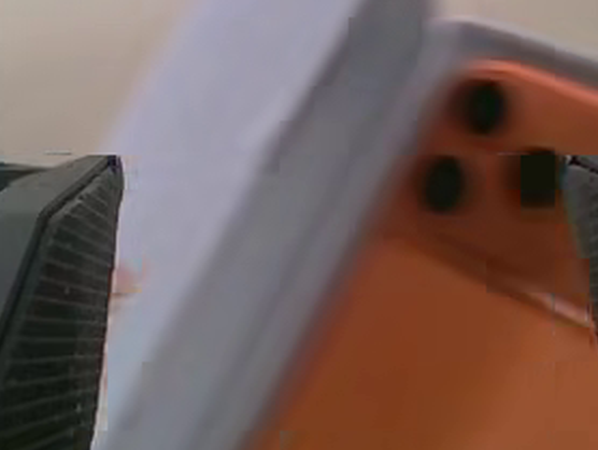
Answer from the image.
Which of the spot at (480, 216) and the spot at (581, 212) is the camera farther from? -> The spot at (480, 216).
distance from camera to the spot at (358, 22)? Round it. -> 17cm.
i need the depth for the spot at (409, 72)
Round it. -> 21cm.
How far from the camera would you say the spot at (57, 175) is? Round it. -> 9cm.
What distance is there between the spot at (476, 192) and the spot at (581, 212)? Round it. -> 9cm.
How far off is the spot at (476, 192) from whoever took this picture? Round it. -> 19cm.
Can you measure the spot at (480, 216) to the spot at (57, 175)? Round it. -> 12cm.
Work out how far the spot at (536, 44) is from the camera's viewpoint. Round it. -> 21cm.
